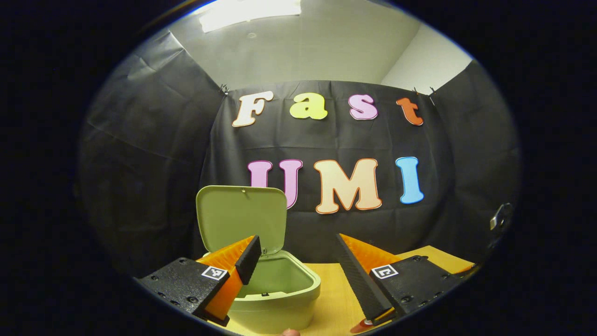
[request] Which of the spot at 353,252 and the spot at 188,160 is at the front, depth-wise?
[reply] the spot at 353,252
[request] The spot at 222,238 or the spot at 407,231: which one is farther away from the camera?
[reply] the spot at 407,231
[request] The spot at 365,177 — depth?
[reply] about 685 mm
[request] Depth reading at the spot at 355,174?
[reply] about 692 mm
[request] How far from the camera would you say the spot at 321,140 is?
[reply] about 756 mm
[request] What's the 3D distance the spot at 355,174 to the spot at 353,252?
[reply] about 641 mm
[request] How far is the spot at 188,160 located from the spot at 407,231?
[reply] about 1243 mm
